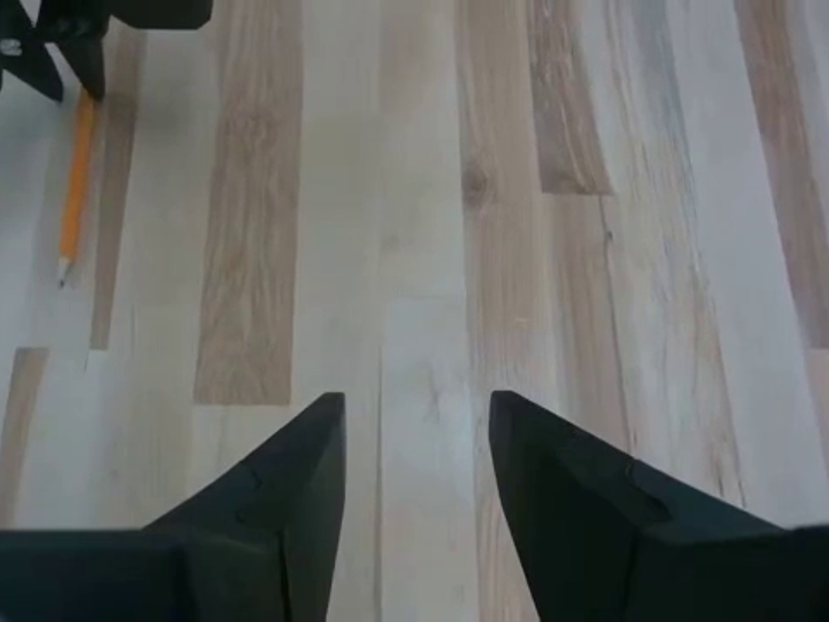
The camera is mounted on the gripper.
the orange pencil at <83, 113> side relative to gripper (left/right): left
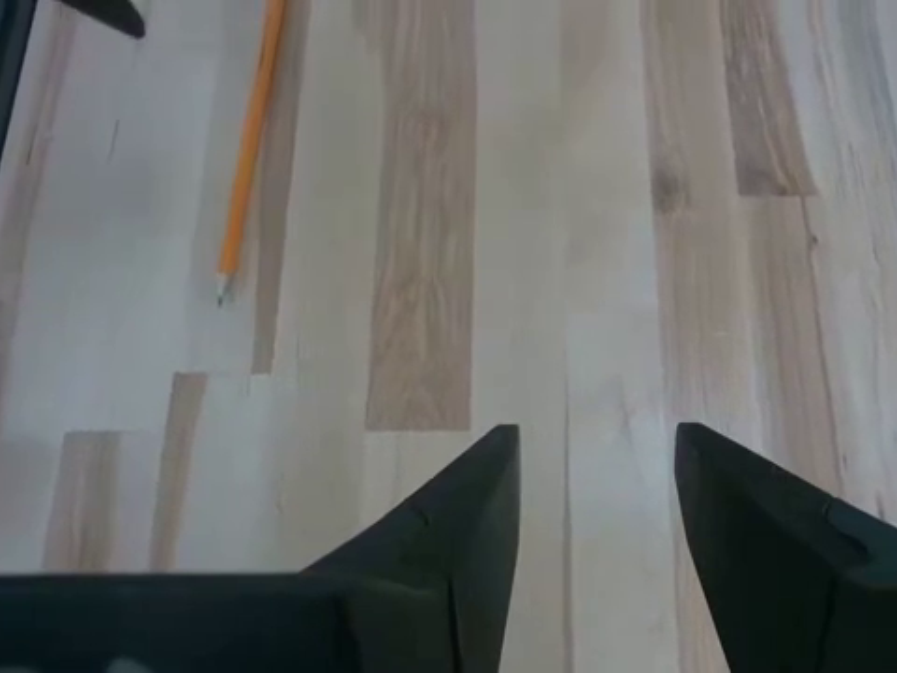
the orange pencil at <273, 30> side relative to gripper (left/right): left
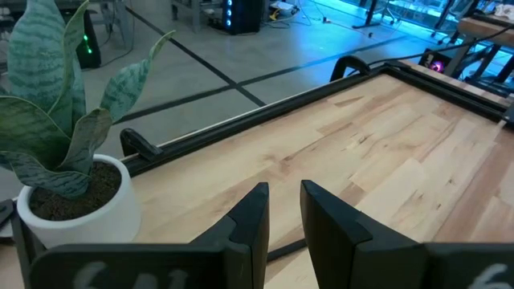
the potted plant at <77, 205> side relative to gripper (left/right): left
